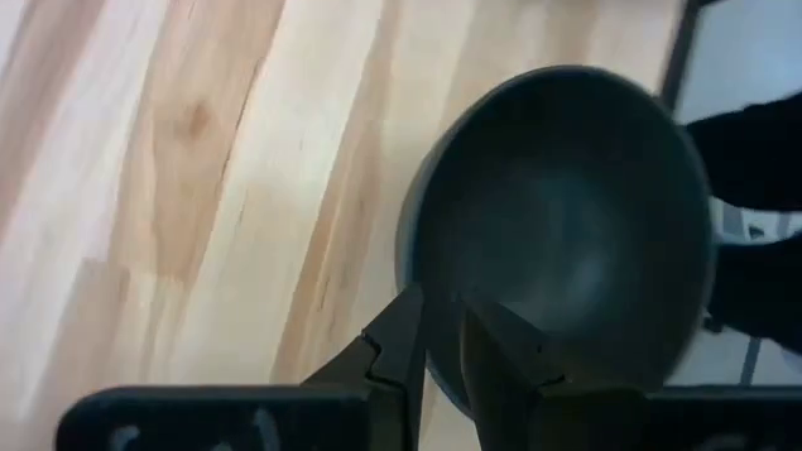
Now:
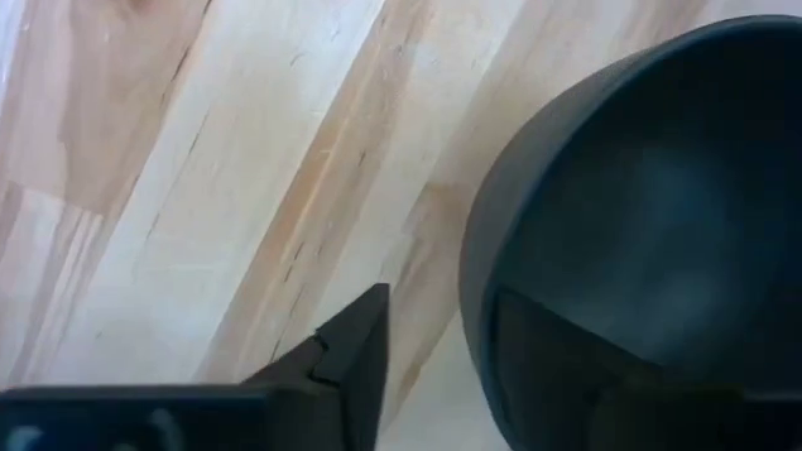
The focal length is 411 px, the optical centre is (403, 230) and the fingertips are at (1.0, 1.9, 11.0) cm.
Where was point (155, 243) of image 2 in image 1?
[223, 293]
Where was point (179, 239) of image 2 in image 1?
[239, 288]
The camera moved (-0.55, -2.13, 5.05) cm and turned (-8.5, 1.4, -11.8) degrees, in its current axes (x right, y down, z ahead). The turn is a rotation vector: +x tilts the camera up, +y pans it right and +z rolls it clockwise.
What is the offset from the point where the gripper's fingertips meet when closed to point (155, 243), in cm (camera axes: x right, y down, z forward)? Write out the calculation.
Same point in image 1: (223, 293)
Lens distortion: small
Without the rotation = (223, 293) rotated by (8.5, -1.4, 11.8) degrees = (209, 193)
Shift in x = 209 - 155 = 54 px
Pixels from centre = 209 - 403 = -194 px
Depth = (focal length · move right - pixels from centre · move ahead) / shift = (411 · (-0.55) - (-194) · 5.05) / 54 = (-226.05 - (-979.7)) / 54 = 753.65 / 54 = 14.0 cm
Right of the camera = (x - centre x) · depth / focal length = (155 - 403) · 14.0 / 411 = -8.4 cm
Down from the camera = (y - centre y) · depth / focal length = (243 - 230) · 14.0 / 411 = 0.4 cm
From the fingertips = (right, down, depth) - fingertips = (-8.4, 0.4, 14.0) - (1.0, 1.9, 11.0) = (-9.4, -1.5, 3.0) cm
Between the fingers? no
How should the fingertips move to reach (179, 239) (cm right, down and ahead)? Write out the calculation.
Same point in image 1: (239, 288)
Lens distortion: small
Without the rotation = (239, 288) rotated by (8.5, -1.4, 11.8) degrees = (226, 191)
Shift in y = 191 - 239 = -48 px
Pixels from centre = 191 - 230 = -39 px
Depth = (focal length · move down - pixels from centre · move ahead) / shift = (411 · (-2.13) - (-39) · 5.05) / (-48) = (-875.43 - (-196.95)) / (-48) = -678.48 / (-48) = 14.1 cm
Right of the camera = (x - centre x) · depth / focal length = (179 - 403) · 14.1 / 411 = -7.7 cm
Down from the camera = (y - centre y) · depth / focal length = (239 - 230) · 14.1 / 411 = 0.3 cm
From the fingertips = (right, down, depth) - fingertips = (-7.7, 0.3, 14.1) - (1.0, 1.9, 11.0) = (-8.7, -1.6, 3.1) cm
Between the fingers? no
